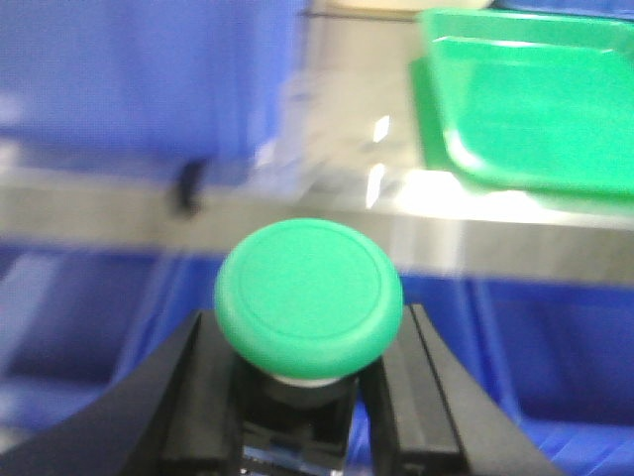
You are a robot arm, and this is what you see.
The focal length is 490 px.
Question: Tell me how far into the scene the spot at (x=53, y=285) sits, measured from the camera.
Answer: 900 mm

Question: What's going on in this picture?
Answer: A dark gripper is around an object with a rounded green top, in front of a blurry pale shiny surface with blue containers and a green tray.

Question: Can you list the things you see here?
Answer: Round-topped object, gripper fingers, tray, blue bins, metallic surface

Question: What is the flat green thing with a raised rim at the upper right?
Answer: A green tray

Question: what is distance of the green button seen at (x=309, y=298) to the camera
Answer: 88 mm

